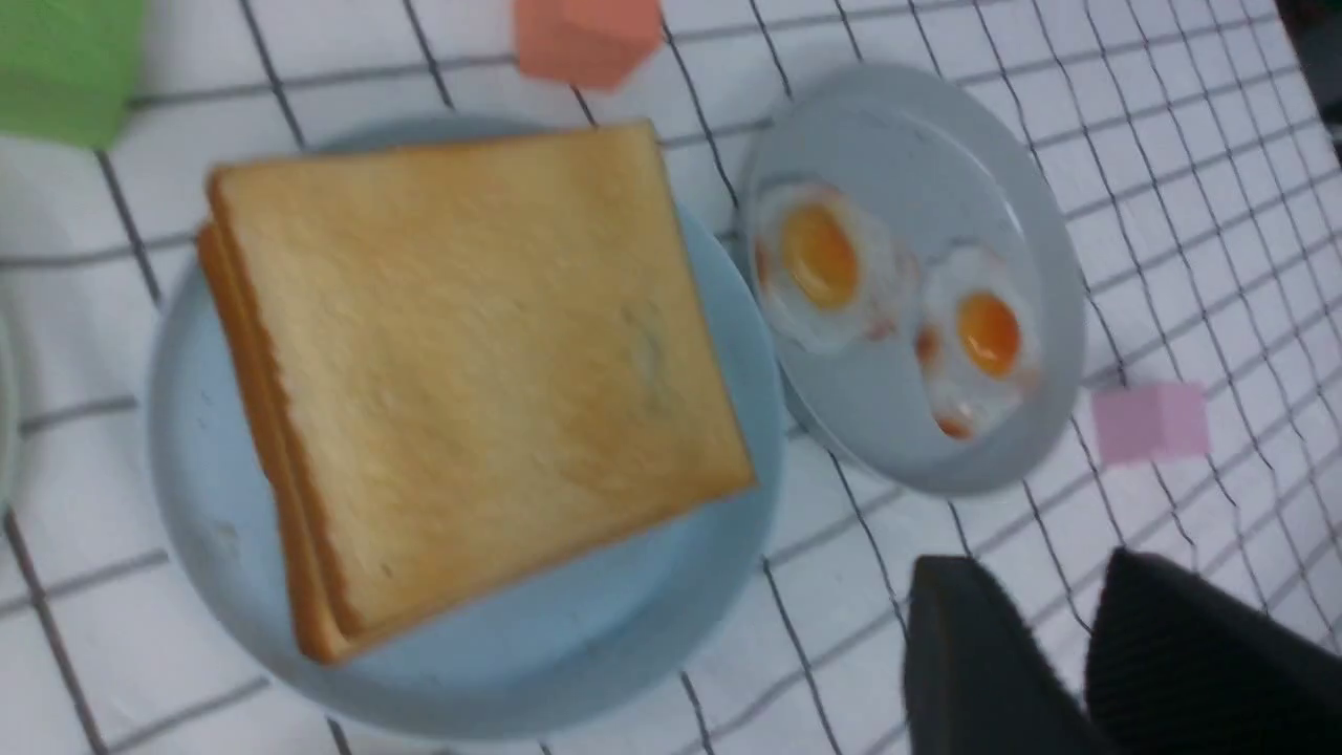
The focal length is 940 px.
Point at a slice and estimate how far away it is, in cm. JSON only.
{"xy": [491, 415], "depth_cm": 22.9}
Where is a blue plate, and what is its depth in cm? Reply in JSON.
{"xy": [533, 659], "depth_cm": 27.3}
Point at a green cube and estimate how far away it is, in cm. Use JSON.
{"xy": [67, 38], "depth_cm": 20.6}
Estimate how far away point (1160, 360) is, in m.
0.488
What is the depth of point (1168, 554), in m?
0.461
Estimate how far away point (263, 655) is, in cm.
22.1
